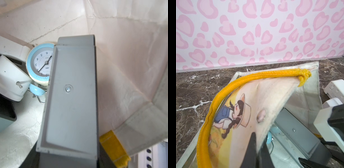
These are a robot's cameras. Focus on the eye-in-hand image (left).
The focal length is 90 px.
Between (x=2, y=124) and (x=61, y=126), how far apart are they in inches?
5.31

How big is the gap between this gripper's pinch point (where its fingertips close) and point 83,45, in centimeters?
8.8

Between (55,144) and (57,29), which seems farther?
(57,29)

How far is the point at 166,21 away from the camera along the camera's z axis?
72 mm

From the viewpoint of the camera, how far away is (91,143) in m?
0.065

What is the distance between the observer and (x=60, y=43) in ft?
0.317

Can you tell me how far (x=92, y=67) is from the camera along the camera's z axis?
3.40 inches

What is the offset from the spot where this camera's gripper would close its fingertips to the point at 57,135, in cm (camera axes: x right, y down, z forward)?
(-0.2, -1.7, -2.9)

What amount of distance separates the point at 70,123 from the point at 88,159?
23 mm

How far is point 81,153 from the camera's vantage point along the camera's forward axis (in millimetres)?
63

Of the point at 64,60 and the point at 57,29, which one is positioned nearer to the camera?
the point at 64,60

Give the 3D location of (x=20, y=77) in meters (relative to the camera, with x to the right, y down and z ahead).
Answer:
(-0.114, -0.011, 0.151)

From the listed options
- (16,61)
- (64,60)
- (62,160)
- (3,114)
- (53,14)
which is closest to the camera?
(62,160)

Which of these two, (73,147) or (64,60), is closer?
(73,147)

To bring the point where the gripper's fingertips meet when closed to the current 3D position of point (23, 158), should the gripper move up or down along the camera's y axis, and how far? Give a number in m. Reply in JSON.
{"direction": "down", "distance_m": 0.070}

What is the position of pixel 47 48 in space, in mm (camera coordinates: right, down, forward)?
(-75, -67, 181)

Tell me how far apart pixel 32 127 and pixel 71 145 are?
0.148 metres

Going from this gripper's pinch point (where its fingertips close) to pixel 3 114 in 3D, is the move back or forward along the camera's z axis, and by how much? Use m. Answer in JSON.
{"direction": "forward", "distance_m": 0.031}

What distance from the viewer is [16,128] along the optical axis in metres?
0.163

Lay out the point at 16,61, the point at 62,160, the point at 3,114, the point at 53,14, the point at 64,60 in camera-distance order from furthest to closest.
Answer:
the point at 53,14, the point at 16,61, the point at 3,114, the point at 64,60, the point at 62,160

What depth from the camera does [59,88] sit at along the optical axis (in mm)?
78

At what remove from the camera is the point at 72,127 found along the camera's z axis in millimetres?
67

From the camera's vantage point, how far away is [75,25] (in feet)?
0.704

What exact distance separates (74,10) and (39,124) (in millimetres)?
232

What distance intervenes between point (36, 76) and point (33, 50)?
51mm

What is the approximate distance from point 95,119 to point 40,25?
0.712ft

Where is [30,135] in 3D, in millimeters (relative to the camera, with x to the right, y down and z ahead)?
(-101, 92, 163)
